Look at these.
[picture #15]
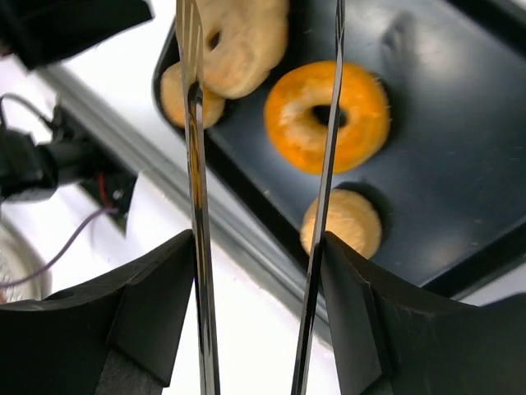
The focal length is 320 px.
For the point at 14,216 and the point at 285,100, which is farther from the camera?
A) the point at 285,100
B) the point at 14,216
B) the point at 14,216
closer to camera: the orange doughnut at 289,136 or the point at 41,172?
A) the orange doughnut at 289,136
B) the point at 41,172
A) the orange doughnut at 289,136
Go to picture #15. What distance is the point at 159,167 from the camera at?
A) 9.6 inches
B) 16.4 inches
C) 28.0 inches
B) 16.4 inches
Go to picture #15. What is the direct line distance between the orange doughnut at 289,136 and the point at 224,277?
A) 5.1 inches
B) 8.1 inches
B) 8.1 inches
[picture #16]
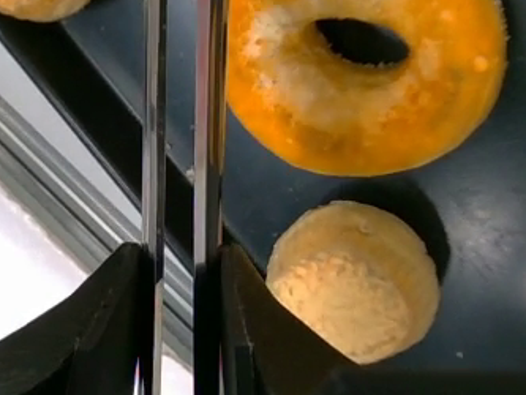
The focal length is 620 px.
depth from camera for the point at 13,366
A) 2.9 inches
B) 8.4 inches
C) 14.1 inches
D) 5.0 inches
A) 2.9 inches
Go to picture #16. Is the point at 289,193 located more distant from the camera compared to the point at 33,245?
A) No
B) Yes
A) No
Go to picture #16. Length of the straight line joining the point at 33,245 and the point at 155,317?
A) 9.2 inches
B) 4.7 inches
A) 9.2 inches
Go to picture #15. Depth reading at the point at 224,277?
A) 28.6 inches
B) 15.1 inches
B) 15.1 inches
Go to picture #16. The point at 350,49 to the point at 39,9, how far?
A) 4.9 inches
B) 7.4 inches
A) 4.9 inches
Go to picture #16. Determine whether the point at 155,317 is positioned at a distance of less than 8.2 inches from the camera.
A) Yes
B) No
A) Yes
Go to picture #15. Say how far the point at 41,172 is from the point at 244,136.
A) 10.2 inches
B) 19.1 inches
A) 10.2 inches
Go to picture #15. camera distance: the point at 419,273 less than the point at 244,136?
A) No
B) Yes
B) Yes
